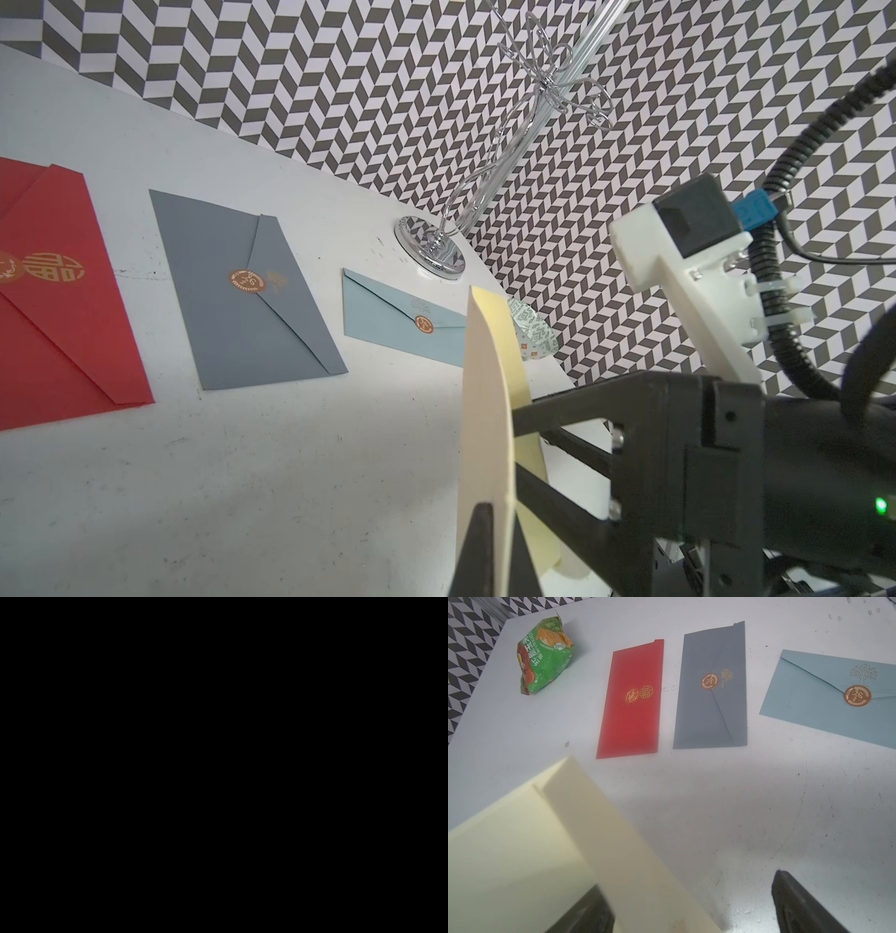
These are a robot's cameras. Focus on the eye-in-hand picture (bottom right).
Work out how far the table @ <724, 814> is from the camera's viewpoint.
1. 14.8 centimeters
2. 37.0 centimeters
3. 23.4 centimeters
3.
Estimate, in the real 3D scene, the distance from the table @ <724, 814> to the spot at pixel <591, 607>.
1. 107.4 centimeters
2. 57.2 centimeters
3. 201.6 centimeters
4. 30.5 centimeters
2.
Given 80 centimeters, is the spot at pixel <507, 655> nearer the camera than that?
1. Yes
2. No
1.
